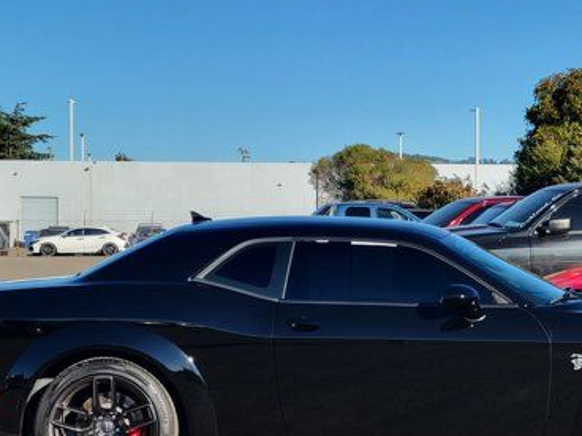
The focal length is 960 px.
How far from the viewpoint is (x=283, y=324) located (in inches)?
197

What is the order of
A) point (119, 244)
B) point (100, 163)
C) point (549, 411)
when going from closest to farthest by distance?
point (549, 411)
point (119, 244)
point (100, 163)

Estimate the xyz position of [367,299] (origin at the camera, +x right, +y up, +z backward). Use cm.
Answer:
(41, -43, -506)

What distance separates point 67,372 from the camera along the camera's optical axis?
16.8ft

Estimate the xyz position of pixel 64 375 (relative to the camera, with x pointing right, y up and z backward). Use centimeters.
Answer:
(-118, -82, -512)

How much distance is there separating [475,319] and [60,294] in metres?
2.21

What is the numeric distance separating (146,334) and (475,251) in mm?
1872

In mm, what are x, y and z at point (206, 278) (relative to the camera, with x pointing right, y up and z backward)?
(-452, -328, -5208)

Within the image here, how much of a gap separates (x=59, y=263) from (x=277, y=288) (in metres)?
30.2

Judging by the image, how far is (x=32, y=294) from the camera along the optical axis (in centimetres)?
528

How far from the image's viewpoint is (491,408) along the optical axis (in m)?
4.83

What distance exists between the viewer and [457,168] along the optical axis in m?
68.3

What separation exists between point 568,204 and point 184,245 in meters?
7.44

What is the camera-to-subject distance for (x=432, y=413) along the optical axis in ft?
15.9

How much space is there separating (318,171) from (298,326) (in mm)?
54630

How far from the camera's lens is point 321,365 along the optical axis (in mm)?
4930

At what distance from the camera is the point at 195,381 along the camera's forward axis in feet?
16.4

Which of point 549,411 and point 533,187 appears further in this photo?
point 533,187

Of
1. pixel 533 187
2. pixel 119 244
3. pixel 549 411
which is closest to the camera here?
pixel 549 411

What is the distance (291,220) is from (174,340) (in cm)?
97

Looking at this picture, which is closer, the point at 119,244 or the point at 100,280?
the point at 100,280

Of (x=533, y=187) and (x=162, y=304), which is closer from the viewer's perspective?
(x=162, y=304)

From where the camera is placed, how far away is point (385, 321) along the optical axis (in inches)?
194
